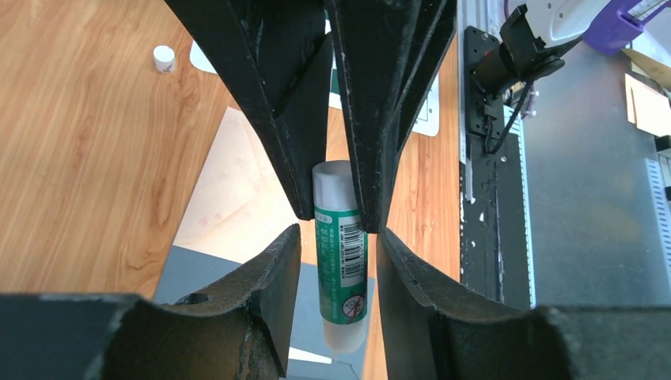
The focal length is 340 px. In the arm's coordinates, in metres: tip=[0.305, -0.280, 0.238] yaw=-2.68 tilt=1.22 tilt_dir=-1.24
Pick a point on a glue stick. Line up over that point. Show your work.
Glue stick: at (339, 229)
Going straight down, the gripper lands at: (338, 233)
Gap right in the image ≈ -0.011 m
Gap up in the image ≈ -0.006 m
Image right, in the arm's axes = (cos(yaw), sin(yaw)) = (cos(-2.68), sin(-2.68)) = (-0.895, -0.445)
Image up, in the arm's axes = (-sin(yaw), cos(yaw)) = (0.445, -0.895)
Move = gap right × image right + gap up × image up = -0.011 × (-0.895, -0.445) + (-0.006) × (0.445, -0.895) = (0.007, 0.010) m
New position = tip + move = (0.305, -0.280) + (0.007, 0.010) = (0.312, -0.270) m
Length of the move = √(0.007² + 0.010²) = 0.012 m
Lined up to begin with (within 0.02 m)? 0.012 < 0.02, so yes
